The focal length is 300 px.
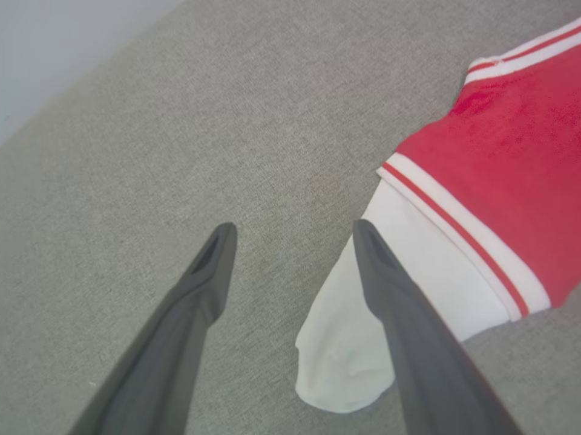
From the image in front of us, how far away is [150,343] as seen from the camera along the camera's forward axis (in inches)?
2.53

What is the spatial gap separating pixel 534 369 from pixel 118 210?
0.930 ft

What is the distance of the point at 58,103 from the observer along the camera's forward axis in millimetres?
299

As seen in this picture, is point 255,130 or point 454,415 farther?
point 255,130

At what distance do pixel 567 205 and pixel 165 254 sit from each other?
235 millimetres

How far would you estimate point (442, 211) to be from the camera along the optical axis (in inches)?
5.85

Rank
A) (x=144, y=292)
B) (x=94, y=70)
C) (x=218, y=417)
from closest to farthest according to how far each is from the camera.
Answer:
1. (x=218, y=417)
2. (x=144, y=292)
3. (x=94, y=70)

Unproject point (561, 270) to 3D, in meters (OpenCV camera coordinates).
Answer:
(0.125, 0.025, 0.126)

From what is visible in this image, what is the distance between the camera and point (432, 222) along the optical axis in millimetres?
151

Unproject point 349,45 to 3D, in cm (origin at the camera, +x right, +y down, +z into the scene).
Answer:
(4.2, -12.6, 20.8)

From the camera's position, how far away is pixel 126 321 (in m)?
0.20

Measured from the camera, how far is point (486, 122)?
159mm

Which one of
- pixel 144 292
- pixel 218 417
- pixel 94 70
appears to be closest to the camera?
pixel 218 417

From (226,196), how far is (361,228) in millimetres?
127

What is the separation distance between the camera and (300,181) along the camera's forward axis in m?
0.19

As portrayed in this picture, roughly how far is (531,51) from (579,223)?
0.11m

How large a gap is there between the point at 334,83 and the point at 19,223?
0.29 m

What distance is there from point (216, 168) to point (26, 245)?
0.18 meters

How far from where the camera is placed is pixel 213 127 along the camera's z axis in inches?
8.76

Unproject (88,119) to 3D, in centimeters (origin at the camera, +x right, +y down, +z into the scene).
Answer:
(-18.2, -8.8, 27.1)

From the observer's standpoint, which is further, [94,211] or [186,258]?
[94,211]

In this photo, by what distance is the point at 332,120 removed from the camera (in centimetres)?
19.7

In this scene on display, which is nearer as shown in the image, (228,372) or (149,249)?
(228,372)
